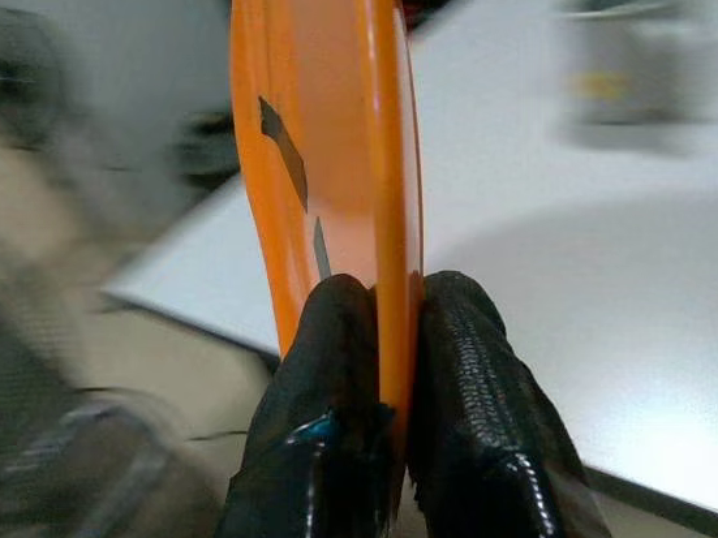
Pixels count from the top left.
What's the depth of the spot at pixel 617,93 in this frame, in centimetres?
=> Approximately 35.2 centimetres.
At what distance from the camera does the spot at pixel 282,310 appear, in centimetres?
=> About 18.0 centimetres from the camera.
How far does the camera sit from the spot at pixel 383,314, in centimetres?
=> The depth is 6.8 centimetres.
